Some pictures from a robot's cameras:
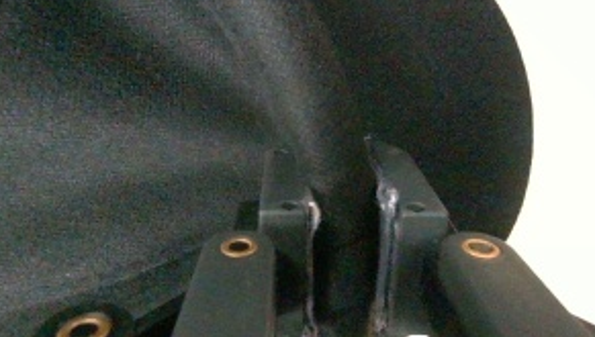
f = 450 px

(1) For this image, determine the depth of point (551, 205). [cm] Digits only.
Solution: 33.5
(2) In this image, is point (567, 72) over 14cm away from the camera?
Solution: yes
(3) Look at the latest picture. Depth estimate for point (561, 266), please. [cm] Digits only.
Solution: 33.3
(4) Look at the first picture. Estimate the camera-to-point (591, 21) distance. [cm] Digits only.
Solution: 32.6
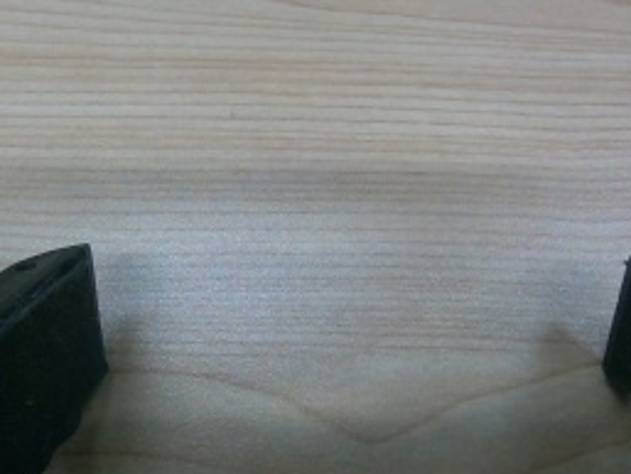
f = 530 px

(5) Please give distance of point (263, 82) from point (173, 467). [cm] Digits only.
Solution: 10.9
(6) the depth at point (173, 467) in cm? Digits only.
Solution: 12.5
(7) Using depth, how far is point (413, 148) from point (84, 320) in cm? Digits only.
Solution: 10.1
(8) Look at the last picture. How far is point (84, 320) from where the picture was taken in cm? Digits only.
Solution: 9.0
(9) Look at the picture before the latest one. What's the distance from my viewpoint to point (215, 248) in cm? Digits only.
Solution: 7.4
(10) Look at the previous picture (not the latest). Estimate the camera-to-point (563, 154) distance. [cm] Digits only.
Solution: 33.2
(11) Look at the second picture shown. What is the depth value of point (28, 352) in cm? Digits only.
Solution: 7.5
